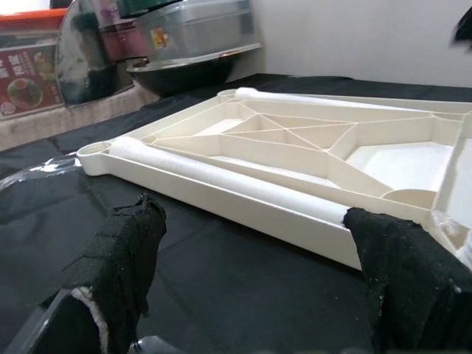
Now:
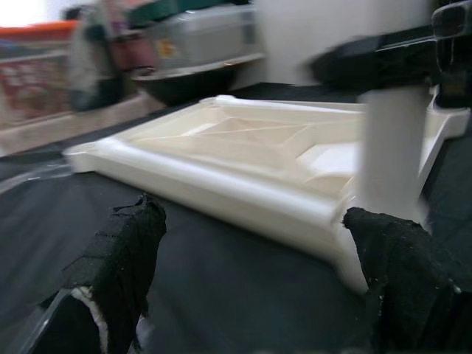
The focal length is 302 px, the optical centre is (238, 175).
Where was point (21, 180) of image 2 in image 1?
[17, 178]
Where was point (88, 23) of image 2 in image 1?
[78, 11]
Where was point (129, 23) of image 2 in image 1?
[121, 11]
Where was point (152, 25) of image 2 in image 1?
[145, 14]
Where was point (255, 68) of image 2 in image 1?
[252, 59]
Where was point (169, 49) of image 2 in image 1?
[163, 38]
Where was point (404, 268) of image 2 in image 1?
on the gripper
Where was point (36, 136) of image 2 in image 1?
[27, 131]
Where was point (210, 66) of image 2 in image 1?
[207, 56]
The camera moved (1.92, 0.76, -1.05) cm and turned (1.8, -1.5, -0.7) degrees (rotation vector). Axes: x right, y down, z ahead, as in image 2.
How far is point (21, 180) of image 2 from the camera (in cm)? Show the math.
Match in image 1: (17, 178)
Lens distortion: small
Without the rotation = (17, 178) rotated by (-1.8, 1.5, 0.7) degrees = (29, 185)
Parallax in x = 29 - 21 = 8 px, too small to triangulate
Depth by eye ≈ 49.2 cm
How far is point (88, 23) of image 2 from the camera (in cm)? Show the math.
Match in image 1: (78, 11)
Lens distortion: small
Without the rotation = (78, 11) rotated by (-1.8, 1.5, 0.7) degrees = (92, 23)
Parallax in x = 92 - 88 = 4 px, too small to triangulate
Depth by eye ≈ 96.8 cm
